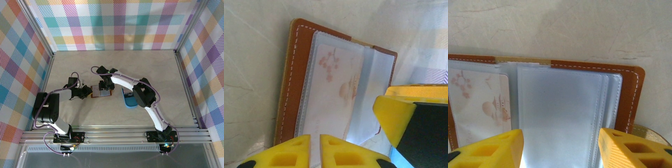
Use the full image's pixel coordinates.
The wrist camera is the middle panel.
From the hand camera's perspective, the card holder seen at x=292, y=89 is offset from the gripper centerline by 3 cm up.
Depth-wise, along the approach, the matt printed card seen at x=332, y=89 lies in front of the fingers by 3 cm.
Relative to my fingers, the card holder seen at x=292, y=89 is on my left.
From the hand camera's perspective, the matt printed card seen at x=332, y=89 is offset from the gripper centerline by 2 cm up.
